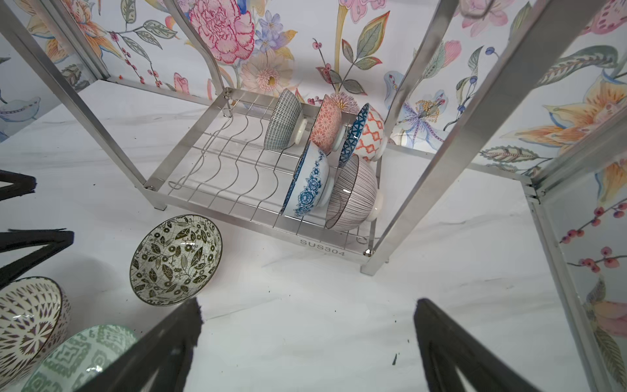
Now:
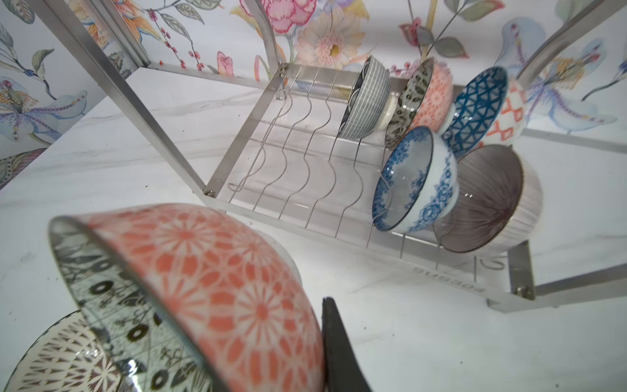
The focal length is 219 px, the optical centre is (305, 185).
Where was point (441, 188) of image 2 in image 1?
[310, 181]
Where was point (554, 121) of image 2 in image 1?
[430, 144]
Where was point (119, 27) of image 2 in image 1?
[81, 43]
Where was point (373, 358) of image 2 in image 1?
[272, 312]
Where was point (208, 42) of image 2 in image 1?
[165, 64]
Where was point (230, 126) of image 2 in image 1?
[179, 136]
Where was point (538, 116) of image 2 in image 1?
[419, 140]
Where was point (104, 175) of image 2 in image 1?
[52, 174]
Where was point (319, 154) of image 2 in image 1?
[248, 160]
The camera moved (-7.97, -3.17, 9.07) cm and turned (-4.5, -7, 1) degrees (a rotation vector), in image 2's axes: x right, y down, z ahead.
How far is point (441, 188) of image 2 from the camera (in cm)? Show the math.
Match in image 1: (310, 181)
Lens distortion: small
With the camera's turn undone = (310, 181) rotated by (4.5, 7, -1) degrees = (337, 163)
Shift in x = 337 - 441 = -104 px
Pixels from centre = 337 - 305 = 32 px
Depth = (focal length · move right - pixels from centre · move ahead) / shift = (219 · (-7.97) - 32 · 9.07) / (-104) = (-1745.43 - 290.24) / (-104) = -2035.67 / (-104) = 19.6 cm
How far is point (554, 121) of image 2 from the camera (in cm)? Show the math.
Match in image 1: (430, 144)
Lens distortion: small
With the camera's turn undone = (430, 144) rotated by (4.5, 7, -1) degrees = (470, 119)
Shift in x = 470 - 554 = -84 px
Pixels from centre = 470 - 305 = 165 px
Depth = (focal length · move right - pixels from centre · move ahead) / shift = (219 · (-7.97) - 165 · 9.07) / (-84) = (-1745.43 - 1496.55) / (-84) = -3241.98 / (-84) = 38.6 cm
